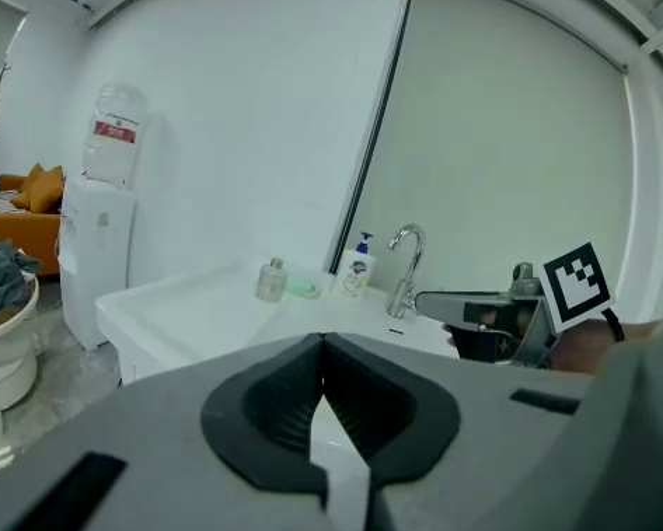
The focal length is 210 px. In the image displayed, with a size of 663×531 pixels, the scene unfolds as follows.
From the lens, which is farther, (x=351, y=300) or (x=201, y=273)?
(x=351, y=300)

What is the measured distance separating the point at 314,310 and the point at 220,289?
23.5 centimetres

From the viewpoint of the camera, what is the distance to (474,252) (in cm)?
74.5

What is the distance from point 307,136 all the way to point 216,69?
0.604 metres

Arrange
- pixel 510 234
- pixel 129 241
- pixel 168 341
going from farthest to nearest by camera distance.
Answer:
pixel 129 241
pixel 510 234
pixel 168 341

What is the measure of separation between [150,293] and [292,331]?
0.279 m

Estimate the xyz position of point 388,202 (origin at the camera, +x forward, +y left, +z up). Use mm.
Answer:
(763, -220, 234)

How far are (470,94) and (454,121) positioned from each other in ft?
0.543

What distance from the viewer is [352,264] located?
0.574 metres

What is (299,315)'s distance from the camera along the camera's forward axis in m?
0.495

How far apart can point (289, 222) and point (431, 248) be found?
1.740ft

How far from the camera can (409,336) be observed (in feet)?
1.793

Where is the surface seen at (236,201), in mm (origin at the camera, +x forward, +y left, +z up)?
(693, 344, 227)

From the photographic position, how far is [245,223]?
27.56 inches

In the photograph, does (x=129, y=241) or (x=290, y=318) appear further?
(x=129, y=241)

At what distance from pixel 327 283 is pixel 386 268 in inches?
10.62

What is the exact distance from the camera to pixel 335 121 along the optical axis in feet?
1.921

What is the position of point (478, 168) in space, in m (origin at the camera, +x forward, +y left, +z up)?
(0.685, -0.582, 0.356)

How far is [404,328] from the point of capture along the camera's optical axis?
57.4 centimetres

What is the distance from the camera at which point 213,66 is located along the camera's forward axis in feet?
1.994

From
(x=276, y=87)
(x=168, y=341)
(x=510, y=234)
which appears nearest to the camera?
(x=168, y=341)

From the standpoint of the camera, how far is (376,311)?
2.007 ft

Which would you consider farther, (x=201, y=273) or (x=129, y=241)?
(x=129, y=241)
